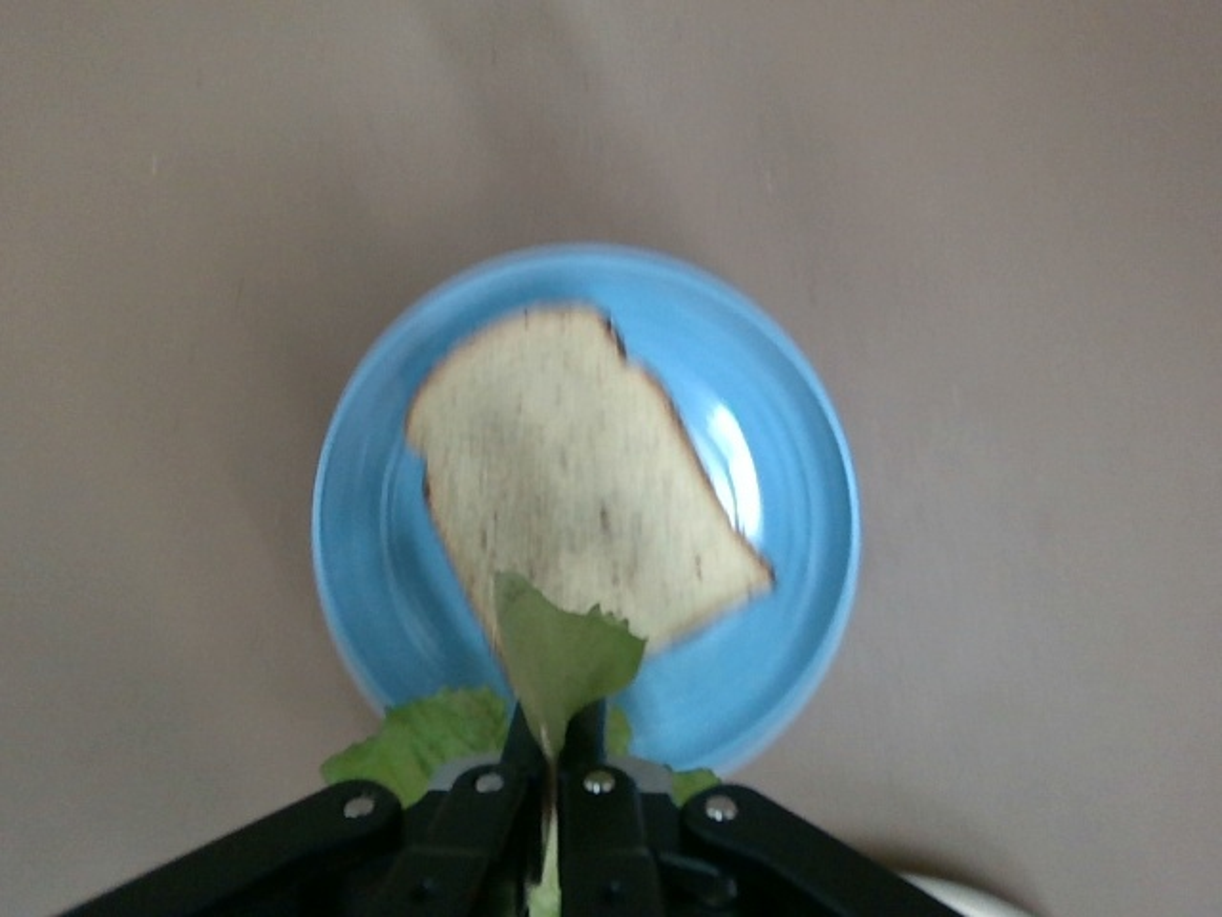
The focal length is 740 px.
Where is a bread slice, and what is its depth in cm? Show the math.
Pixel: (571, 486)
Edges: (477, 335), (656, 648)
Apparent size = sqrt((656 - 477)^2 + (648 - 335)^2) = 361 px
True size ≈ 12.9 cm
Depth = focal length * true size / apparent size = 740 * 12.9 / 361 = 26.4 cm
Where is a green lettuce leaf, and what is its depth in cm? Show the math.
Pixel: (564, 650)
Edges: (497, 603), (598, 701)
Apparent size = sqrt((598 - 497)^2 + (701 - 603)^2) = 141 px
True size ≈ 3.0 cm
Depth = focal length * true size / apparent size = 740 * 3.0 / 141 = 15.7 cm
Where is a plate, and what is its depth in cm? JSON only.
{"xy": [804, 478], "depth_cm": 26.4}
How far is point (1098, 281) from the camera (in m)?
0.273
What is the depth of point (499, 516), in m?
0.258
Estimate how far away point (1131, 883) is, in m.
0.269
